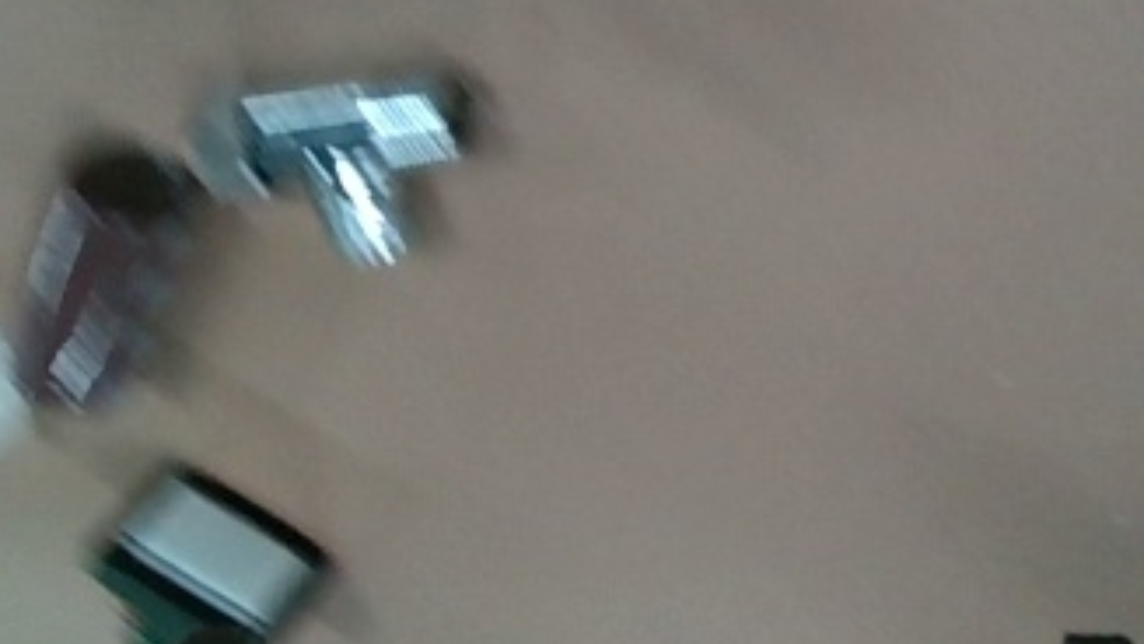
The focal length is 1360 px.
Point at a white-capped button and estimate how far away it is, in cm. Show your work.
Pixel: (215, 558)
Endpoints: (125, 514), (275, 640)
Span in the image = sqrt((275 - 125)^2 + (640 - 514)^2) = 196 px
Actual span ≈ 5.0 cm
Depth = focal length * actual span / span in the image = 1360 * 5.0 / 196 = 34.7 cm
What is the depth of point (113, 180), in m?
0.30
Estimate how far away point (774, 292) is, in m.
0.29
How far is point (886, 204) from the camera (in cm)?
27.8
